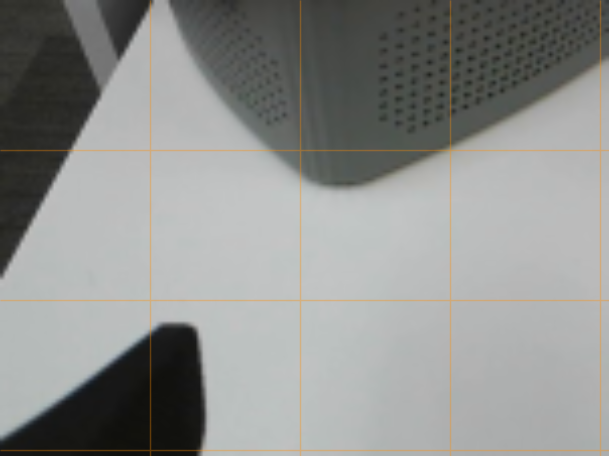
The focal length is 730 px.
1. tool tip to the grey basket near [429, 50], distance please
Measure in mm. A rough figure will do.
318 millimeters
